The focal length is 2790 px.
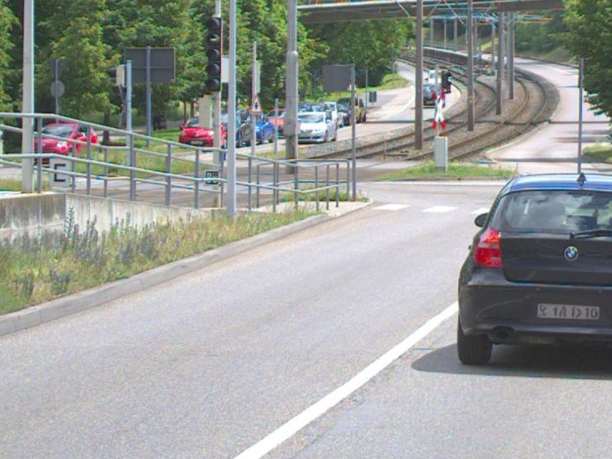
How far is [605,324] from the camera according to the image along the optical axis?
19.1m

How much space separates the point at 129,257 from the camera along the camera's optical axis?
1098 inches

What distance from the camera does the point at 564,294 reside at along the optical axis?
1916cm

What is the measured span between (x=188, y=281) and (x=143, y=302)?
118 inches

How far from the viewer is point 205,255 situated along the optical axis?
32187 millimetres

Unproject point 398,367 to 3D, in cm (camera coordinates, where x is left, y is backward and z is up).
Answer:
(-67, -2020, -99)

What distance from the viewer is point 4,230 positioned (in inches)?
1133

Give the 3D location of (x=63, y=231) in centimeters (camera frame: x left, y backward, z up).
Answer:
(269, -3126, -2)

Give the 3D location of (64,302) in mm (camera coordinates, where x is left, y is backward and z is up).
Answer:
(2114, -24589, -634)

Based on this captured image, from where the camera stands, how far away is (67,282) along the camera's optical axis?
25735mm

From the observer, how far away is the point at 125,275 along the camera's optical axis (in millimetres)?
27770

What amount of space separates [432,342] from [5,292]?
3.66 metres

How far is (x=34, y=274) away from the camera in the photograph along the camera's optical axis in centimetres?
2784

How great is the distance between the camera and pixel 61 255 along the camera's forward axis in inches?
1159
